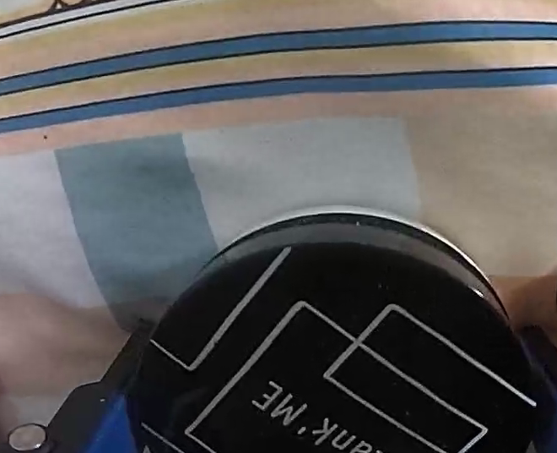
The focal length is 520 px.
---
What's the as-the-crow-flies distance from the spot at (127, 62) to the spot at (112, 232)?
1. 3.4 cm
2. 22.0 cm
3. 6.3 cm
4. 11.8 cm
1

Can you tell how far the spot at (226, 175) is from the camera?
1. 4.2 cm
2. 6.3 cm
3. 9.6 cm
3

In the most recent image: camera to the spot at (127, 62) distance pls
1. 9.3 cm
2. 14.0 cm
1

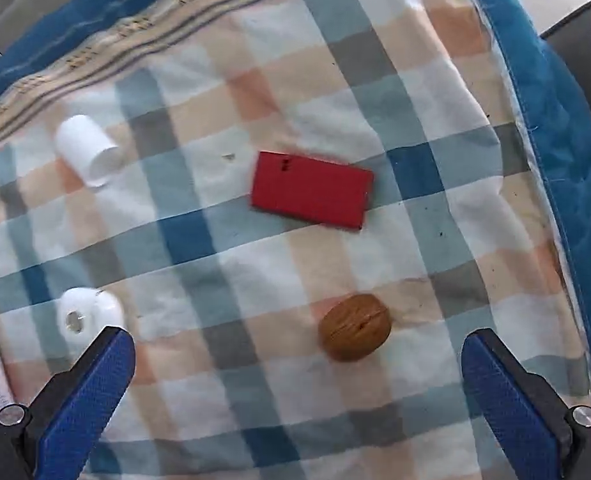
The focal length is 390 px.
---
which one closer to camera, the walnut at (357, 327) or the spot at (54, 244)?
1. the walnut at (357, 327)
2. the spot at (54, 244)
1

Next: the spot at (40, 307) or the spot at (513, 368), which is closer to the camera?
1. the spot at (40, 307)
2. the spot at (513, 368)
2

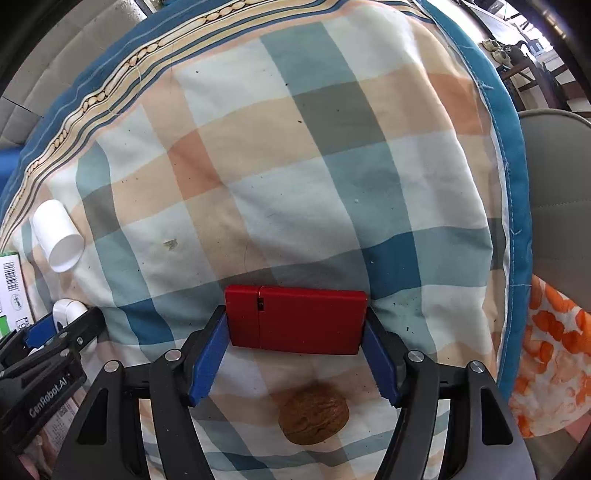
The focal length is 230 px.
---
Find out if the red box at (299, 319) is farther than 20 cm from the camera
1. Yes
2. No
2

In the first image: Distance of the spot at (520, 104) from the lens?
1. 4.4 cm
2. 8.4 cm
2

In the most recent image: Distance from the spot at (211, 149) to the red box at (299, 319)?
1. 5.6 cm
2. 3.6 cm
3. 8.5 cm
3

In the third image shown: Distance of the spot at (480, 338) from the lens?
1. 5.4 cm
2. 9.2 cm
2

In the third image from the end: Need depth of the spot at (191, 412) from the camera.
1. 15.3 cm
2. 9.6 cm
2

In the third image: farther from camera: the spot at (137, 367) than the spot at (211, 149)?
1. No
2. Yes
1

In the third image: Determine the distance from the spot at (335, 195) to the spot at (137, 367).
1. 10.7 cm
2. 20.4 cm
1

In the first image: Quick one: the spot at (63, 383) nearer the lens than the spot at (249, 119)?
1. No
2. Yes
1

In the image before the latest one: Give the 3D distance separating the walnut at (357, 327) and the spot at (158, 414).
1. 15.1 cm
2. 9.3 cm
1

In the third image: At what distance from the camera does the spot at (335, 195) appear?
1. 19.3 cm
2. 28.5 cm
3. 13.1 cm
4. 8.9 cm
4

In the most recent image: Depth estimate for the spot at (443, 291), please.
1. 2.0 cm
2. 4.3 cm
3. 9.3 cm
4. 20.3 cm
3

